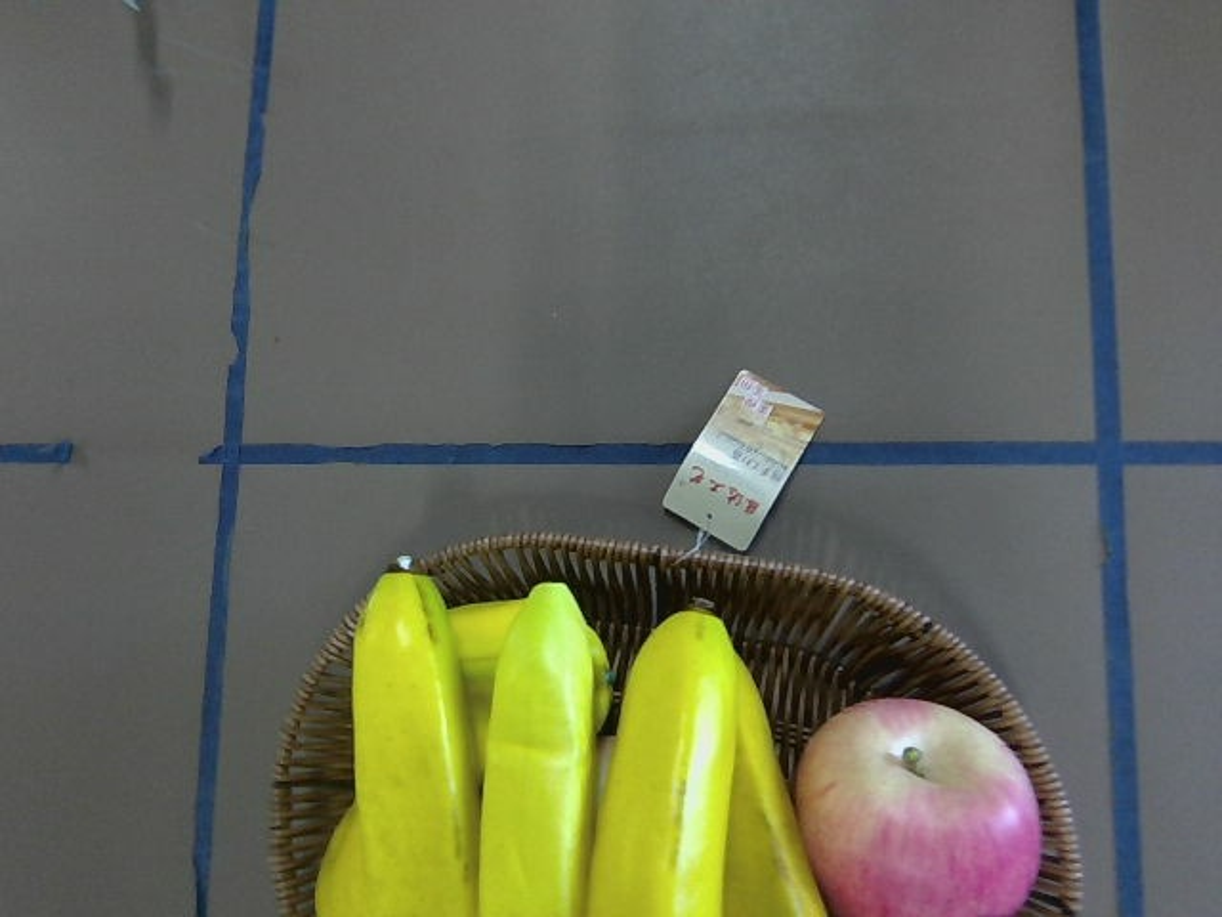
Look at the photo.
<question>If this photo were rotated 180 degrees, which side would the apple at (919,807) be on, right or left?</question>
<answer>left</answer>
<question>If the image were rotated 180 degrees in its own plane, which side of the banana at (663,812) would the apple be on, left or right?</question>
<answer>left</answer>
<question>Suppose the image is mirrored top-to-bottom; is the apple then positioned lower in it than the paper tag at (757,434)?</question>
<answer>no</answer>
<question>Plotting raw top-origin pixel (x, y) centers on a standard y-up chart, which point sits nearer the chart's top, the banana or the paper tag at (757,434)?</question>
<answer>the banana</answer>
